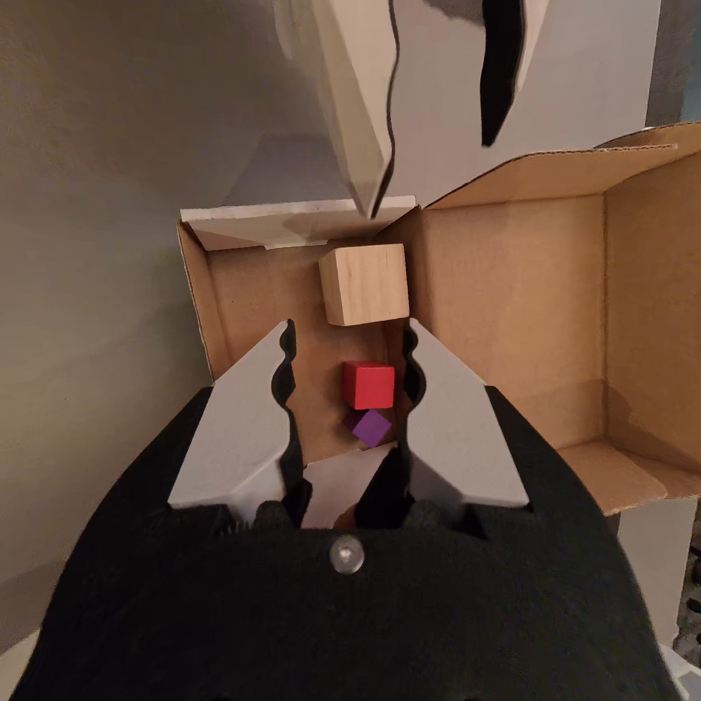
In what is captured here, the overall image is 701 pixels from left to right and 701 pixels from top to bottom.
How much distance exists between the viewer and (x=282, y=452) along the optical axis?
0.071m

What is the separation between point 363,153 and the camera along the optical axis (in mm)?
100

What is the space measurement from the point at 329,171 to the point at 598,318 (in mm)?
178

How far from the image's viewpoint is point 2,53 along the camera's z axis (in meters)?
0.129

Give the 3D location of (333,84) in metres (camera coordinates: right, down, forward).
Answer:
(-0.005, -0.076, 0.084)

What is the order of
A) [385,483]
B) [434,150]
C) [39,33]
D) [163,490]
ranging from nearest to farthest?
[163,490] → [385,483] → [39,33] → [434,150]

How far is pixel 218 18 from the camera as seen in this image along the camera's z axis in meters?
0.152

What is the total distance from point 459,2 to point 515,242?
98mm

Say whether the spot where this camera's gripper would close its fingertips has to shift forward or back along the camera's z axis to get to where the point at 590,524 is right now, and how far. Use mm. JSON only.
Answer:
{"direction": "back", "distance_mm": 95}

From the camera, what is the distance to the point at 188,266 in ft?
0.390

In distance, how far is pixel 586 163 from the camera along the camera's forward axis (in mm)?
114

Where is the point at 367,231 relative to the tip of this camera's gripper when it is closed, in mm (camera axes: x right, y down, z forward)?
(9, -55, 22)

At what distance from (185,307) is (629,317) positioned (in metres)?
0.240

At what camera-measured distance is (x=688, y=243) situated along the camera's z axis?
0.132 meters

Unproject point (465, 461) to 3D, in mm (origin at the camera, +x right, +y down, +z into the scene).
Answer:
(27, 26, 69)

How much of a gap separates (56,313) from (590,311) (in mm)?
281

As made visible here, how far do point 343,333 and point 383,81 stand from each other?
0.126 metres

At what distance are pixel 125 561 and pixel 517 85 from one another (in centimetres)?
18.6

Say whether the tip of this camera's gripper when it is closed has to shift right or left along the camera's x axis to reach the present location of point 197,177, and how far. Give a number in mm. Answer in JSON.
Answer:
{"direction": "left", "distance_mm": 83}

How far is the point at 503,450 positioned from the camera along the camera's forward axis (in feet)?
0.237

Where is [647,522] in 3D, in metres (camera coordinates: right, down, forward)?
(0.330, 0.191, 0.327)

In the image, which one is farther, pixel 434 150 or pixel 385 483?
pixel 434 150

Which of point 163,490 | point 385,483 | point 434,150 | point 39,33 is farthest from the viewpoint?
point 434,150

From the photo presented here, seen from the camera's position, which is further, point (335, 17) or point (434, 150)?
point (434, 150)

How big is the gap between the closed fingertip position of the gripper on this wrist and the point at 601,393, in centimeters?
15.4

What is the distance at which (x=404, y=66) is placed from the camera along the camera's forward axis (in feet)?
0.604

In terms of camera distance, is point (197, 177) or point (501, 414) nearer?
point (501, 414)
